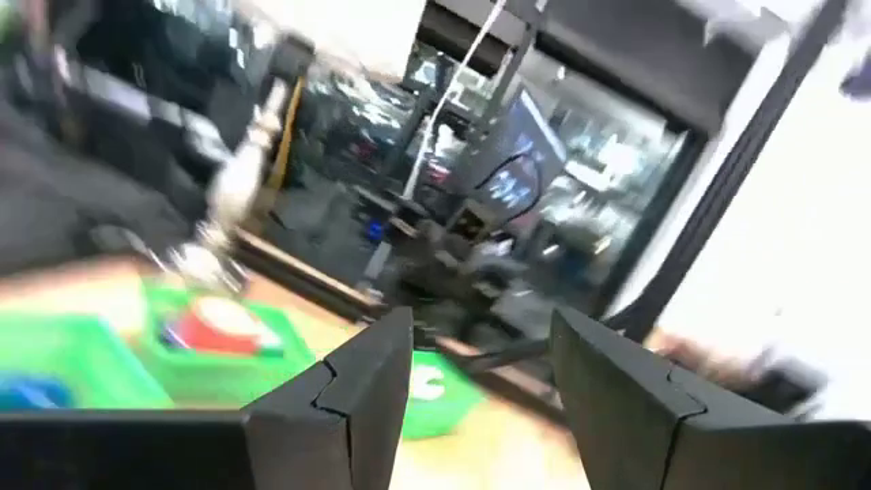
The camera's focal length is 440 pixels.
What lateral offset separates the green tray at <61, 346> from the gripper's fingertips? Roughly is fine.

29 cm to the left

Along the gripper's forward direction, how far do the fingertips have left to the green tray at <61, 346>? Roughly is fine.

19 cm

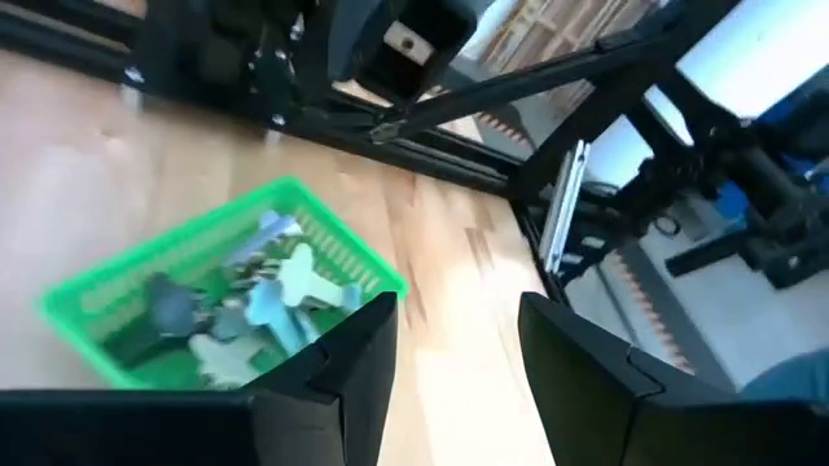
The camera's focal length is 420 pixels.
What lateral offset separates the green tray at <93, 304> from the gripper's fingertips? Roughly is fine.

15 cm to the left

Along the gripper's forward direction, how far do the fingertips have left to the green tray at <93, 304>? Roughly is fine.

7 cm

